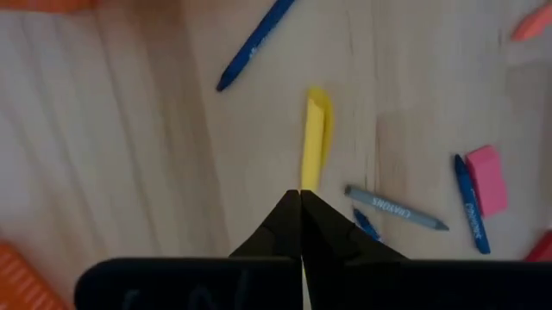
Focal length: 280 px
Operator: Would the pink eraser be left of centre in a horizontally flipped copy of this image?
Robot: yes
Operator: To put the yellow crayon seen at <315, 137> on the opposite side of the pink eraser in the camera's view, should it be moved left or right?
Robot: right
